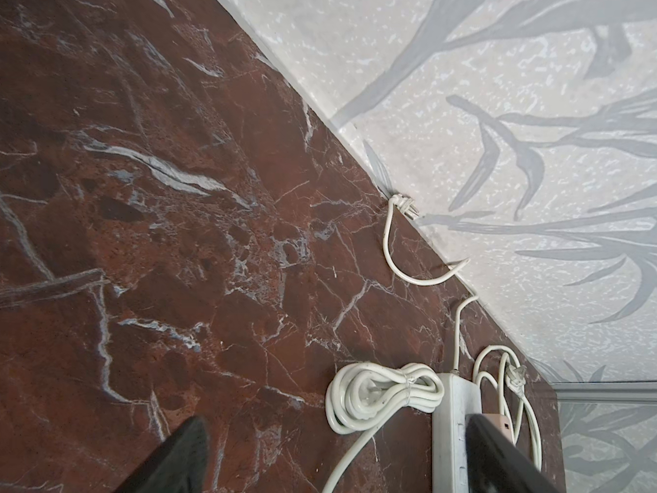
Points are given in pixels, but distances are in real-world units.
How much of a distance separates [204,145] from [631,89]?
1.399 ft

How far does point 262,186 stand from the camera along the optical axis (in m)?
0.321

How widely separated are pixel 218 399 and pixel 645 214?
1.805ft

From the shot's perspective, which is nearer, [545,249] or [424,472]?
[424,472]

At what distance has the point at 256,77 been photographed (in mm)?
353

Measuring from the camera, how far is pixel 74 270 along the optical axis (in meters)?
0.206

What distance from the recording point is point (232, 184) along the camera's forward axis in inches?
11.75

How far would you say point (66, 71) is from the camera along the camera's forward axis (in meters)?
0.231

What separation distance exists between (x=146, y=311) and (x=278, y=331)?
10.7 cm

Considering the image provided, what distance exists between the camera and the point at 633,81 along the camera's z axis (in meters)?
0.325

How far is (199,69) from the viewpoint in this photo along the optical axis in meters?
0.306

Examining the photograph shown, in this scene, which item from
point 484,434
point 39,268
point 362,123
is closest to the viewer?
point 484,434

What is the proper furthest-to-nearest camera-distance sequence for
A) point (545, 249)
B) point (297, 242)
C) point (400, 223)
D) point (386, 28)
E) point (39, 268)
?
point (545, 249)
point (400, 223)
point (386, 28)
point (297, 242)
point (39, 268)

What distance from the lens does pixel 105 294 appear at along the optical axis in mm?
213

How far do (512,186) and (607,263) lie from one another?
0.213 m

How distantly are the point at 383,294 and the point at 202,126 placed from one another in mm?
260

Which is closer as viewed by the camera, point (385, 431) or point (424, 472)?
point (385, 431)

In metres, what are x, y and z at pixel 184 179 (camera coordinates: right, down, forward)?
(-0.116, -0.050, 0.269)

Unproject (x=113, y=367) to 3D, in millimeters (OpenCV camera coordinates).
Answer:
(-132, 69, 206)

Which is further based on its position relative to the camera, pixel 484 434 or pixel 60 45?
pixel 60 45

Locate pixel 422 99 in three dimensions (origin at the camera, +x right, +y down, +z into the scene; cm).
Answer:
(11.5, -16.7, 40.0)

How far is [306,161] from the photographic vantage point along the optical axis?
1.223 ft

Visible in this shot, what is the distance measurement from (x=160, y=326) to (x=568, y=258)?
1.887 ft
